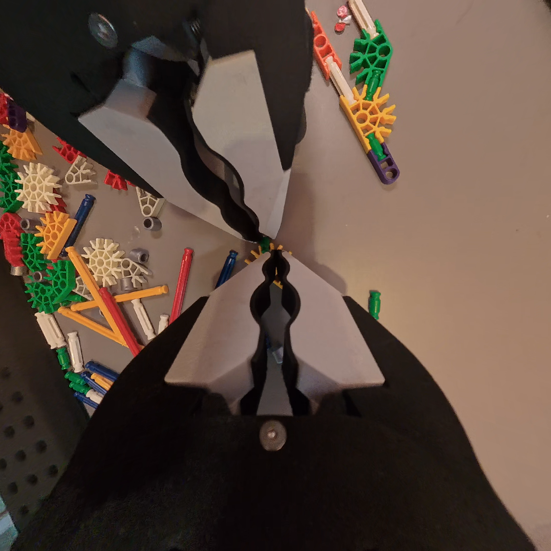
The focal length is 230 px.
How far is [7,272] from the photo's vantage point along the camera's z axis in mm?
194

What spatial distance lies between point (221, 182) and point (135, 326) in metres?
0.139

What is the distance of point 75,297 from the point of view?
187 millimetres

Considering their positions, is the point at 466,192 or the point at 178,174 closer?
the point at 178,174

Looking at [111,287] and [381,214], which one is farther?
[111,287]

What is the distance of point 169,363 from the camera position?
68mm

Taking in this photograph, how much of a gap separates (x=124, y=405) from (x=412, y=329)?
15.4 centimetres

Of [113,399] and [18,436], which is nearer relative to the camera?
[113,399]

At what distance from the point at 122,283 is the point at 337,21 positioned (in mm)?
228

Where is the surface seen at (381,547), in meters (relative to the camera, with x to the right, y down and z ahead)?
(0.017, 0.043, 0.036)

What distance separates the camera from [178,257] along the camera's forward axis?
6.87 inches

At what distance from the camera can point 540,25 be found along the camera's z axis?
126 mm

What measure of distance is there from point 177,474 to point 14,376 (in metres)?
0.239

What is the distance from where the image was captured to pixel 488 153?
0.441 ft

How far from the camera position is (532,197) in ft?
0.432

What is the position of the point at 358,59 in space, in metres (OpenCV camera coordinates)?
(0.049, -0.129, 0.138)

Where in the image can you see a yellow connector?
(254, 254)

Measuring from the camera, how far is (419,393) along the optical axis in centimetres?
6.2
